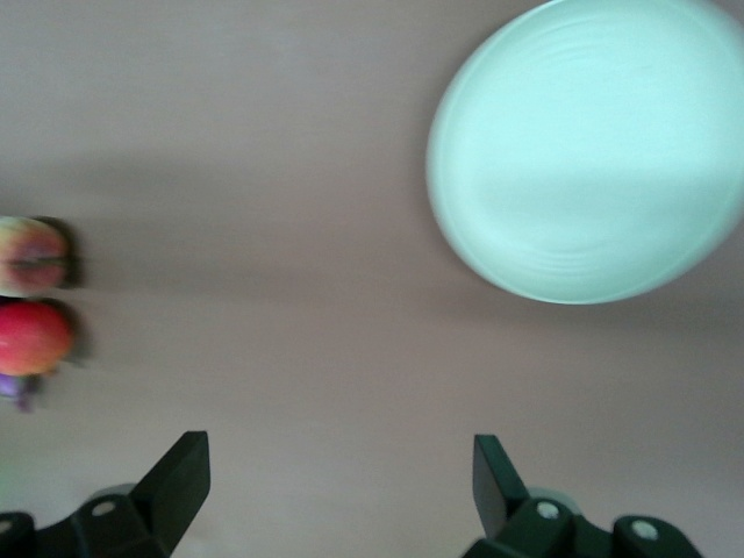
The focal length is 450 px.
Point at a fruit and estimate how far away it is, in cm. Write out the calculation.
Pixel: (31, 247)
Edge pixels: (34, 220), (34, 295)
Apparent span = 295 - 220 = 75 px
Real span: about 7.4 cm
Depth = focal length * real span / apparent span = 450 * 7.4 / 75 = 44.4 cm
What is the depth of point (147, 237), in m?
0.449
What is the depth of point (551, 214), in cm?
36.6
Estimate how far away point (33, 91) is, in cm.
41.6
